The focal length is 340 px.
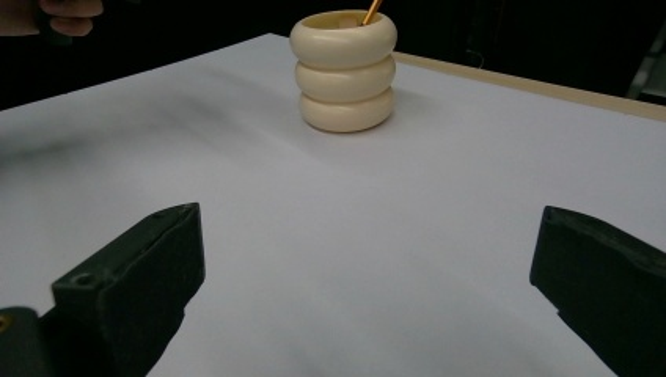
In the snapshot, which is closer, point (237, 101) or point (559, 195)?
point (559, 195)

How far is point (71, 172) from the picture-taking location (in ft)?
1.116

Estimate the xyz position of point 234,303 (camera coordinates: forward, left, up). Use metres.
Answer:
(0.204, 0.058, -0.069)

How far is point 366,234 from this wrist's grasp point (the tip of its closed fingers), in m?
0.128

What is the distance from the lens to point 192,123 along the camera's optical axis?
39.7cm

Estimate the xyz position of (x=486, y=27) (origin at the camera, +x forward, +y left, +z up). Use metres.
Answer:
(1.420, -0.643, 0.673)

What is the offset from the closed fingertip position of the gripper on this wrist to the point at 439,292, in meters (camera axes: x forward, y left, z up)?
(0.085, -0.053, -0.054)

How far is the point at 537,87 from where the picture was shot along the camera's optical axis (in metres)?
0.435

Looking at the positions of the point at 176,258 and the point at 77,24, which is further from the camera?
the point at 77,24

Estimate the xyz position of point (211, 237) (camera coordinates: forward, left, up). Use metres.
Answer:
(0.249, 0.089, -0.036)

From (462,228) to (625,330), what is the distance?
173mm

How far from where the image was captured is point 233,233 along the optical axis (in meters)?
0.251

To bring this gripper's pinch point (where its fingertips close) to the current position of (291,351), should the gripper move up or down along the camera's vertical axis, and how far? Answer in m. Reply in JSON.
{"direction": "down", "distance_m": 0.079}

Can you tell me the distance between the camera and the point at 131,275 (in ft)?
0.207

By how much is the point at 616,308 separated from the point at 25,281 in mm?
317

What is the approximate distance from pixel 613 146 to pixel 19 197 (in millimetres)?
531

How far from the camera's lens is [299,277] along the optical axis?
215 mm

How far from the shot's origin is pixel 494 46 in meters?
1.447

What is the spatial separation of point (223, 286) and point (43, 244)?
16.3 cm

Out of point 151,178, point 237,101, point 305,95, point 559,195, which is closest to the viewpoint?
point 559,195

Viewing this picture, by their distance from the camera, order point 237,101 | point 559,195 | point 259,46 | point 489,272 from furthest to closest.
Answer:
point 259,46 → point 237,101 → point 559,195 → point 489,272

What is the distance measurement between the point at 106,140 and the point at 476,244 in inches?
15.70

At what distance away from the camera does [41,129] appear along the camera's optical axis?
428 mm

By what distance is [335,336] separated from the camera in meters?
0.183

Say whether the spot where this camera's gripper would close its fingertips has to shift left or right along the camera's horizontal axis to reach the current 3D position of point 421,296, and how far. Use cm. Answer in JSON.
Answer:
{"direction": "right", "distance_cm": 4.3}

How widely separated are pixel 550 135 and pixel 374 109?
162 millimetres

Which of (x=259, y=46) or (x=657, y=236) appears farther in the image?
(x=259, y=46)
